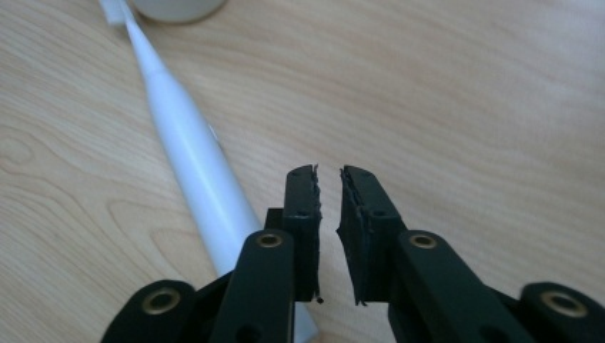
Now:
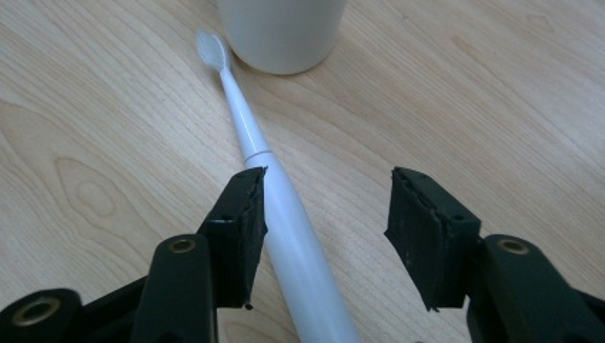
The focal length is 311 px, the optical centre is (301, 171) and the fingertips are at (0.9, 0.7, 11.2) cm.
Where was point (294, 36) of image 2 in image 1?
out of view
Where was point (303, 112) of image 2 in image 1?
[209, 46]
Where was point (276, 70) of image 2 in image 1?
[178, 17]
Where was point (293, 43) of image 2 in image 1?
out of view
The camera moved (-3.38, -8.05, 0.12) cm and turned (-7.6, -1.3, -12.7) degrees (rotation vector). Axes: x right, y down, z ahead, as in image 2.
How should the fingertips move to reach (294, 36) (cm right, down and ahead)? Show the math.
Same point in image 1: out of view, so can't triangulate
Estimated depth ≈ 16.0 cm
Right of the camera = (x − centre x) × depth / focal length = (294 − 301) × 16.0 / 311 = -0.4 cm
Down from the camera = (y − centre y) × depth / focal length = (36 − 171) × 16.0 / 311 = -6.9 cm
From the fingertips = (right, down, depth) − fingertips = (-0.4, -6.9, 16.0) − (0.9, 0.7, 11.2) = (-1.3, -7.6, 4.8) cm
Between the fingers? no
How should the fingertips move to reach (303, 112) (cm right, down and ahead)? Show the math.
Same point in image 1: (209, 46)
Lens distortion: small
Corrected for the turn = (209, 46) rotated by (7.6, 1.3, 12.7) degrees = (247, -22)
Shift in y = -22 − 112 = -134 px
Pixels from centre = -22 − 171 = -193 px
Depth = (focal length × move down − pixels from centre × move ahead) / shift = (311 × (-8.05) − (-193) × 0.12) / (-134) = (-2503.55 − (-23.16)) / (-134) = -2480.39 / (-134) = 18.5 cm
Right of the camera = (x − centre x) × depth / focal length = (303 − 301) × 18.5 / 311 = 0.1 cm
Down from the camera = (y − centre y) × depth / focal length = (112 − 171) × 18.5 / 311 = -3.5 cm
From the fingertips = (right, down, depth) − fingertips = (0.1, -3.5, 18.5) − (0.9, 0.7, 11.2) = (-0.8, -4.2, 7.3) cm
Between the fingers? no
